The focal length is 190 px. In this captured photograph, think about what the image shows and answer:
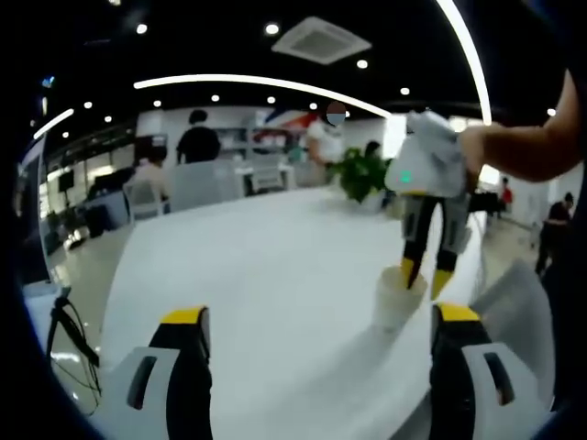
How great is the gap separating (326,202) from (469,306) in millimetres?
906

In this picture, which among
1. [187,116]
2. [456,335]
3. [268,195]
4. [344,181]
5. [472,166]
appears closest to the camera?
[456,335]

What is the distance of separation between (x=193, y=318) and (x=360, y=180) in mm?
829

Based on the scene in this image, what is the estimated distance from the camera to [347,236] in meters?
0.656

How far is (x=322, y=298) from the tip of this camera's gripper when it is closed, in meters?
0.269

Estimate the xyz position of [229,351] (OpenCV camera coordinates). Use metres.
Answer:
(-0.131, 0.197, 0.238)

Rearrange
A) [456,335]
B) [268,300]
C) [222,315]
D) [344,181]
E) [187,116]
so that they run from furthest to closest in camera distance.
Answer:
[187,116] > [344,181] > [268,300] > [222,315] > [456,335]

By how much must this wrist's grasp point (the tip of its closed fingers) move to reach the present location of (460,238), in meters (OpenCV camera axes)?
(0.161, -0.036, 0.041)

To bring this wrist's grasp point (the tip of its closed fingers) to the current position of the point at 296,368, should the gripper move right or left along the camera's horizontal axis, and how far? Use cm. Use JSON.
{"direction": "left", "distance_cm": 2.1}

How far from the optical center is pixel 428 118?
0.119 meters

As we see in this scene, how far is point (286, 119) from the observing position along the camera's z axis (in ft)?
17.246

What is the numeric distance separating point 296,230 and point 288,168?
2.655 metres

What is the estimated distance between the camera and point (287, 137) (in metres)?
5.392

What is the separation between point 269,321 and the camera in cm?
31.1

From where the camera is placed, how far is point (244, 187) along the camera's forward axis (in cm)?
281.4

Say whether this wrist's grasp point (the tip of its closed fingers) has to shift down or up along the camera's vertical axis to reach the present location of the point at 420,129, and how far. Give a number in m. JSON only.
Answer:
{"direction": "up", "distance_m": 0.130}

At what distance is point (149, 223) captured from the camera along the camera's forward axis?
0.738 meters

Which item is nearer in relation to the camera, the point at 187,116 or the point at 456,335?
the point at 456,335

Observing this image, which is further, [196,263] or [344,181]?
[344,181]

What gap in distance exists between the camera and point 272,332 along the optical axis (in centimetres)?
28.8

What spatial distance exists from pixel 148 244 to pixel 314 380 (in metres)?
0.719

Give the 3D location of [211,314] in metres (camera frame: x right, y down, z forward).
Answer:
(-0.193, 0.170, 0.306)

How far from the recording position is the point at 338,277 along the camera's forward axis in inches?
17.44

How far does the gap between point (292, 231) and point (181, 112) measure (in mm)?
5191

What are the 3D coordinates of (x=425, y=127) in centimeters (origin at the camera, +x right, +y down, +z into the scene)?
(9.0, -7.9, 12.5)

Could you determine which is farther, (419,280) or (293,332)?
(293,332)

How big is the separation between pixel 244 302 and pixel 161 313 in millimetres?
187
